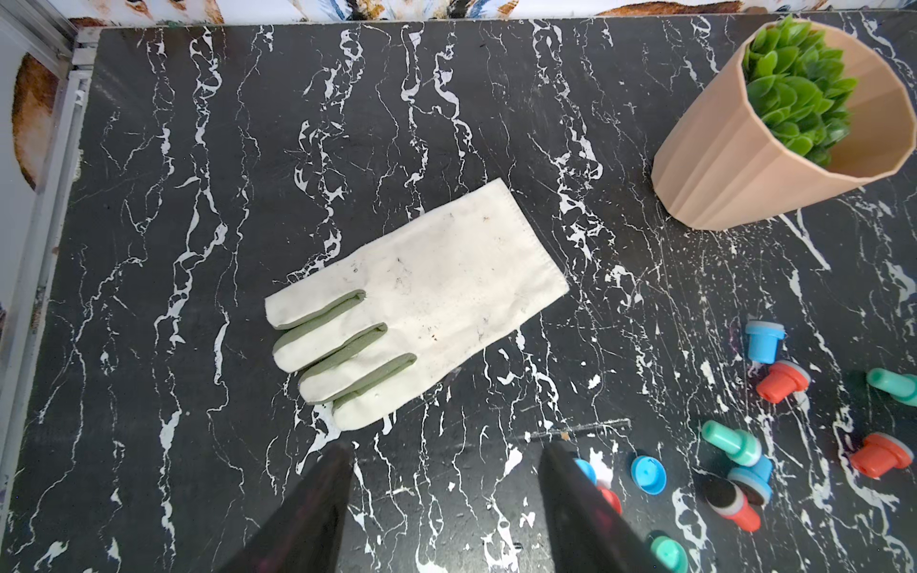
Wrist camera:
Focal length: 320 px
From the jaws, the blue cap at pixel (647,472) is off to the right as seen in the photo.
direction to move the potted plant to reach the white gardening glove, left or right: left
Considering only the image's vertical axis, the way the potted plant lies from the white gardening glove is up.
